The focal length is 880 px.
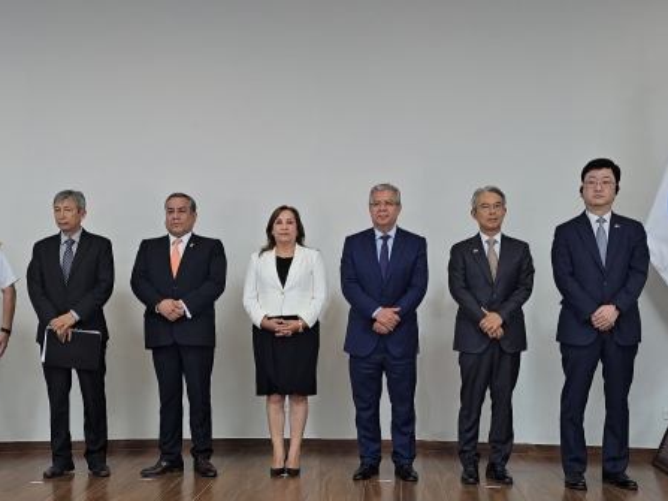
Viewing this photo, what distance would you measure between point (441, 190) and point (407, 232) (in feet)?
3.23

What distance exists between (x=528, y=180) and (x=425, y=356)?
1.39 metres

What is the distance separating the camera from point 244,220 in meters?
6.15

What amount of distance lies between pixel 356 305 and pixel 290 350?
46 cm

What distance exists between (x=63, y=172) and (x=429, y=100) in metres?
2.61

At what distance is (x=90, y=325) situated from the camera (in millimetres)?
5151

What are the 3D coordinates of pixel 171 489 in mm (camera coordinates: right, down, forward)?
(-887, 1302, 4759)

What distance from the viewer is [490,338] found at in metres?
5.02

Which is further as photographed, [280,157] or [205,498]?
[280,157]

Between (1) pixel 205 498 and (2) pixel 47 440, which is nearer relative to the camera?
(1) pixel 205 498

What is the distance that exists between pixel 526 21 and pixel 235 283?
269cm

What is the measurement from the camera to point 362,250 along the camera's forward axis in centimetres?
520

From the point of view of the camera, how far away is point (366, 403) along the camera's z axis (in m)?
5.12

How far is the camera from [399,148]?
20.1 feet

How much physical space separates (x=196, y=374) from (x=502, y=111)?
274 centimetres

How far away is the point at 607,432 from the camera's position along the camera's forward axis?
505 cm

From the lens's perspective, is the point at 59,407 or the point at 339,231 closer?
the point at 59,407

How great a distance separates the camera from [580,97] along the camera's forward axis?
19.9 ft

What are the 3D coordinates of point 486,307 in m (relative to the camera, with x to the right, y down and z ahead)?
(0.86, 0.32, 5.06)

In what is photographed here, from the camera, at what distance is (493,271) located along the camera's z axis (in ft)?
16.8

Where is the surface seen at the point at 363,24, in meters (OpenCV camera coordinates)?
(0.21, -1.57, 6.16)
